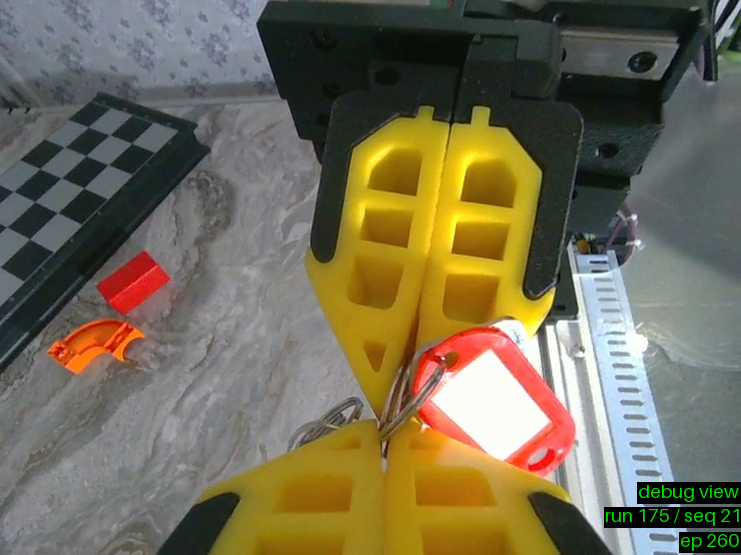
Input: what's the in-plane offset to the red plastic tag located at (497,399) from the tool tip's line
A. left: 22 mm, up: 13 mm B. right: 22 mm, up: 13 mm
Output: B
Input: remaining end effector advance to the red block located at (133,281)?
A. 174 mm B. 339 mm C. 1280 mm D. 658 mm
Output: B
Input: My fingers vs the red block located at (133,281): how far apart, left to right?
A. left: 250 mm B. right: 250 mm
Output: A
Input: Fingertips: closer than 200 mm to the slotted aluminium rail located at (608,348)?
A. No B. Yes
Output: A
